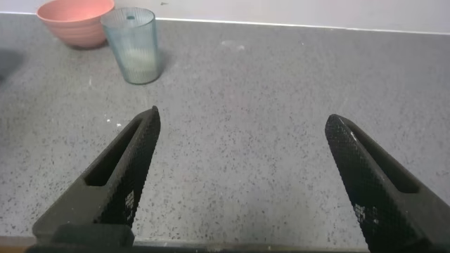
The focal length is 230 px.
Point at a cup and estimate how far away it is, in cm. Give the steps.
Position in the image: (127, 21)
Endpoints: (113, 52), (156, 37)
Size in the image = √((156 − 113)² + (52 − 37)²) = 46 px
Real size ≈ 7.5 cm
Depth = focal length × real size ÷ size in the image = 230 × 7.5 ÷ 46 = 37.5 cm
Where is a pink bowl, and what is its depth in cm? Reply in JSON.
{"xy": [72, 27], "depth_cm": 43.1}
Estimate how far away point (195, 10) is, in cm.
59.4
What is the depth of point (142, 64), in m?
0.390
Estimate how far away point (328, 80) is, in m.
0.449
